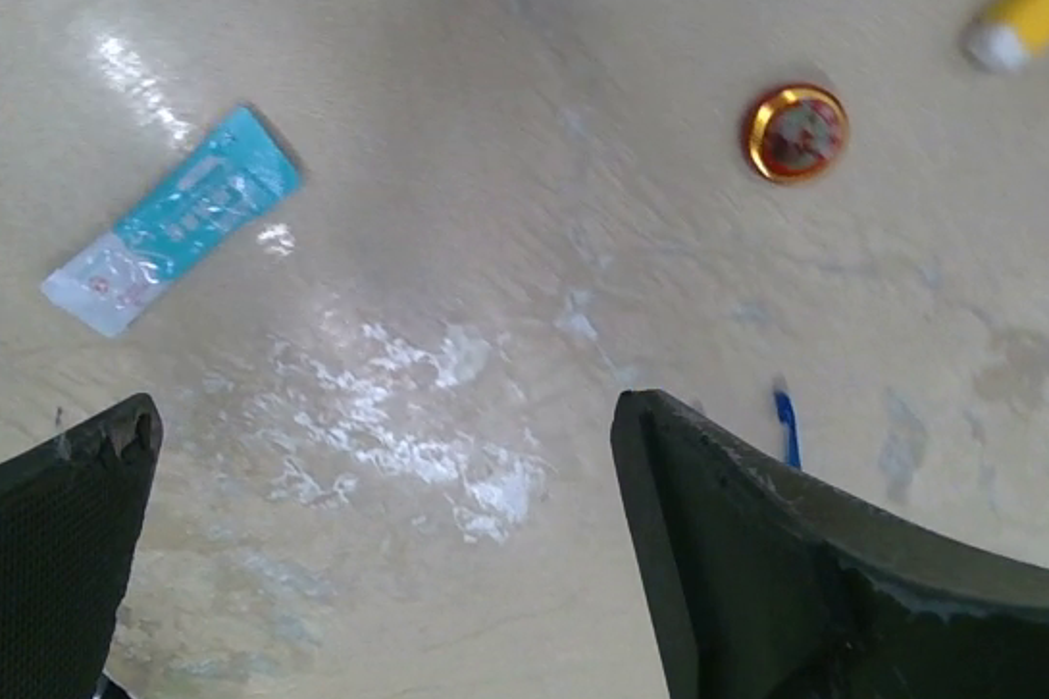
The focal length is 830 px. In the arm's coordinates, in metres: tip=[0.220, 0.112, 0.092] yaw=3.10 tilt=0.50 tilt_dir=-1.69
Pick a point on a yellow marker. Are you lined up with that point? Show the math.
Yellow marker: pixel (1019, 25)
Spot straight below the gripper: (402, 265)
Offset right in the image: about 0.146 m
Offset up in the image: about 0.064 m
Image right, in the arm's axes = (cos(yaw), sin(yaw)) = (cos(3.10), sin(3.10)) = (-0.999, 0.042)
Image up, in the arm's axes = (-sin(yaw), cos(yaw)) = (-0.042, -0.999)
Move = offset right * image right + offset up * image up = 0.146 * (-0.999, 0.042) + 0.064 * (-0.042, -0.999) = (-0.149, -0.058) m
New position = tip + move = (0.220, 0.112) + (-0.149, -0.058) = (0.071, 0.054) m
Length of the move = sqrt((-0.149)^2 + (-0.058)^2) = 0.160 m
Lined up (within 0.02 m)? 0.160 >= 0.02, so no
